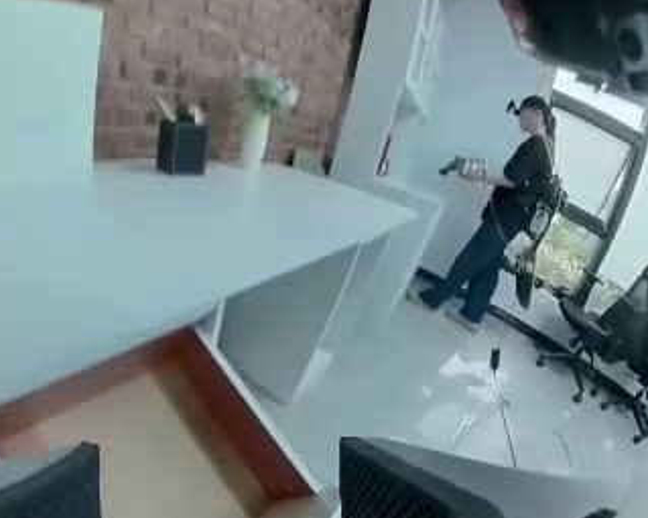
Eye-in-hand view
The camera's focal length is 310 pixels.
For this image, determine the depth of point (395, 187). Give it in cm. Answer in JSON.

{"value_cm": 169.9}

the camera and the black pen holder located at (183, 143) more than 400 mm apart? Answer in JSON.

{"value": true}

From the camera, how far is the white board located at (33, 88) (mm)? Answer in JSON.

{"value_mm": 340}

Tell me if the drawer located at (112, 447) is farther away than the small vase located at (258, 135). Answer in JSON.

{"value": false}

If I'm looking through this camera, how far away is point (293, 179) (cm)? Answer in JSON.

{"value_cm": 98.1}

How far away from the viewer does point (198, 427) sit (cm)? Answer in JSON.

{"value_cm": 35.4}

